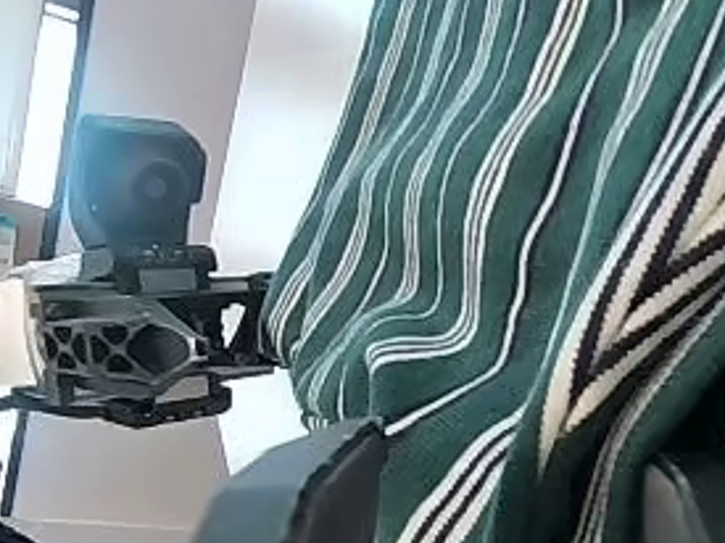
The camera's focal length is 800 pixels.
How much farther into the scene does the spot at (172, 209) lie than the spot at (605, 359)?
It's 23.5 cm farther away.
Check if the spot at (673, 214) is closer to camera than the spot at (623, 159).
Yes.
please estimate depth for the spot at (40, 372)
The depth is 33.0 cm.
